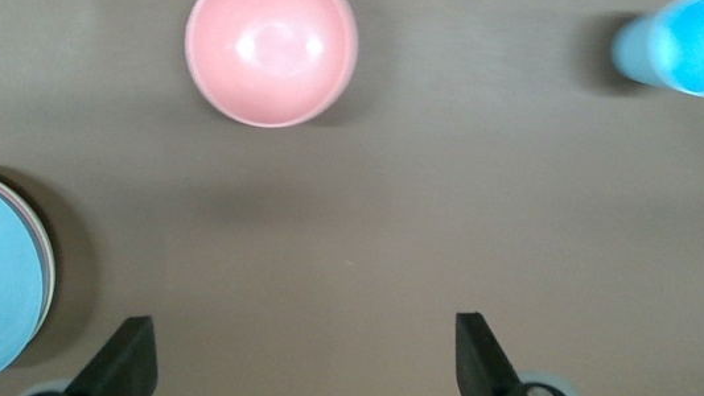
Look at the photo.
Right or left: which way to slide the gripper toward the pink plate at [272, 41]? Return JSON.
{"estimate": "left"}
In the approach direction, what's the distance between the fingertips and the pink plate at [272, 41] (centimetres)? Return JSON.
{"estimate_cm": 30.4}
